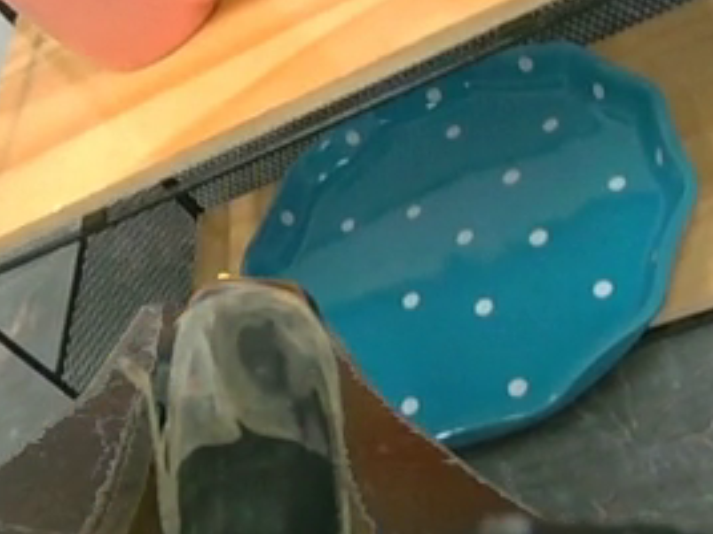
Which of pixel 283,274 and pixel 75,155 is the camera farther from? pixel 283,274
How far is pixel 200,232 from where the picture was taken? 22 inches
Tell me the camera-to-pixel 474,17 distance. 12 inches
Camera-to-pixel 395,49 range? 12 inches
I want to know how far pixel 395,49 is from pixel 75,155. 5 inches
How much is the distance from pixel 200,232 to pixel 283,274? 3 inches
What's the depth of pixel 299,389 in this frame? 4 inches
